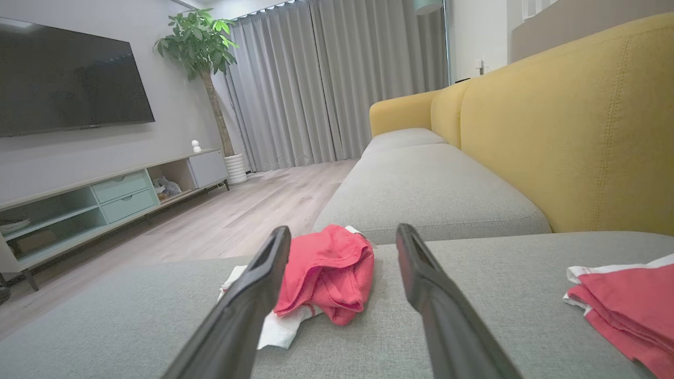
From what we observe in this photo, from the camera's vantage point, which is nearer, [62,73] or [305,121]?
[62,73]

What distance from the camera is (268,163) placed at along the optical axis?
4.026 metres

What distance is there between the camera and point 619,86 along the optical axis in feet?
1.376

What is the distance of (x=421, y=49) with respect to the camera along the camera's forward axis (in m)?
3.256

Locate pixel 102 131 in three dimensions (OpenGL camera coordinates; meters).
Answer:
(-1.928, 0.479, -2.188)

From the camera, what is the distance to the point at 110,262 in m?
1.607

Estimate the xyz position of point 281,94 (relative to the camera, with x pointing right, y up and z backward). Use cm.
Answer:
(-75.8, 129.0, -373.6)

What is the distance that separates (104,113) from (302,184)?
67.62 inches

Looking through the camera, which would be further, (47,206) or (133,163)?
(133,163)

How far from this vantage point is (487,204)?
606 mm

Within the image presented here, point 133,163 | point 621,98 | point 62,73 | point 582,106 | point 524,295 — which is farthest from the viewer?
point 133,163

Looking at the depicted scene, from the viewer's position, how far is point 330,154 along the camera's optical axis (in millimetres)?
3806

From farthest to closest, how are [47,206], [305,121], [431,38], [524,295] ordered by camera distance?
[305,121]
[431,38]
[47,206]
[524,295]

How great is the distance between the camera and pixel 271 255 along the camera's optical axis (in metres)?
0.088

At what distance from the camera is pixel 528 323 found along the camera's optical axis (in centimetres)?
23.4

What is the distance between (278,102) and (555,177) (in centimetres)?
365.0

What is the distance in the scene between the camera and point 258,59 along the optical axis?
367.9 cm

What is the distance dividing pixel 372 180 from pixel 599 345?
73.6 cm

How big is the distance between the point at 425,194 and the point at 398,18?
326.8 centimetres

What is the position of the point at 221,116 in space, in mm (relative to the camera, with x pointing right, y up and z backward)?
(-1397, 881, -3299)

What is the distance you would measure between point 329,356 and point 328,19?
3.859 metres

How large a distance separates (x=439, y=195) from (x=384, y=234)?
7.32 inches

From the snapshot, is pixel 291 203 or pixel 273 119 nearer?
pixel 291 203
